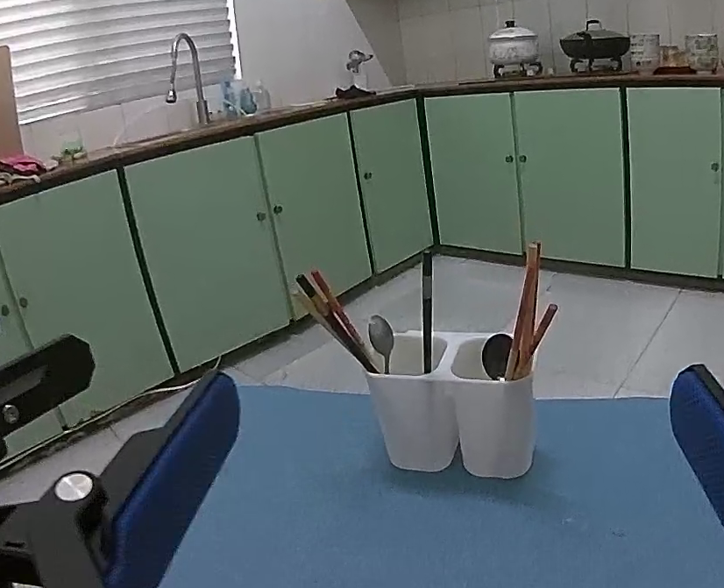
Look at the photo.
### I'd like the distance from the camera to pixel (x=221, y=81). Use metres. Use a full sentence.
Pixel (x=221, y=81) lies at roughly 2.18 meters from the camera.

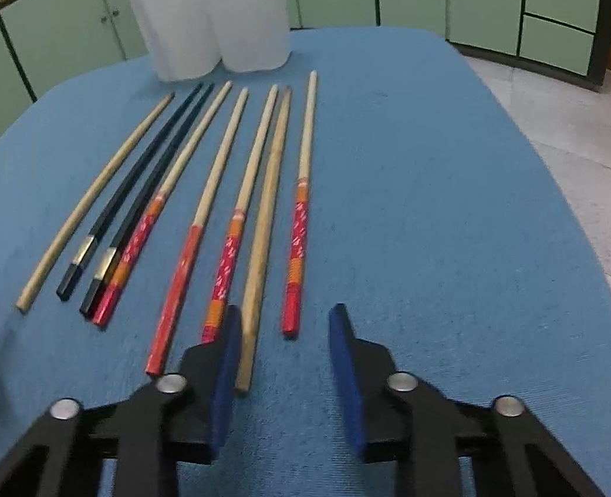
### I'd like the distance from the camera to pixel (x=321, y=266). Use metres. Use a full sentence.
Pixel (x=321, y=266) lies at roughly 0.16 meters from the camera.

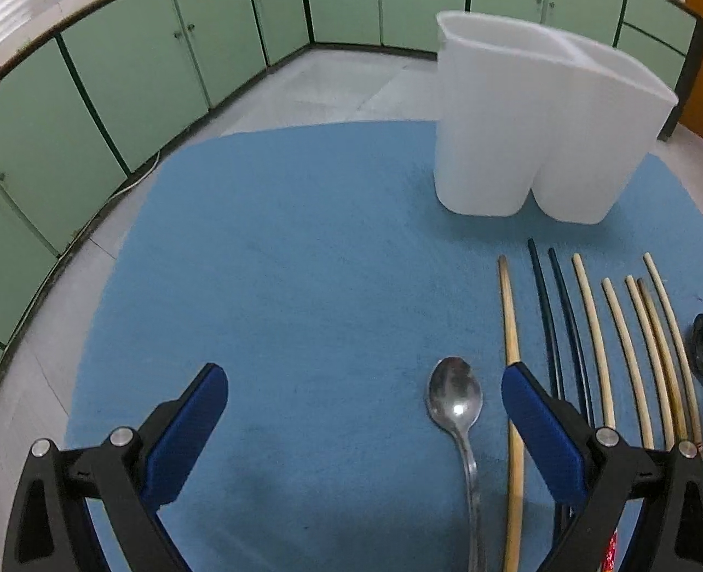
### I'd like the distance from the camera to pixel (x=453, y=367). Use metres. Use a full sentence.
Pixel (x=453, y=367) lies at roughly 0.16 meters from the camera.

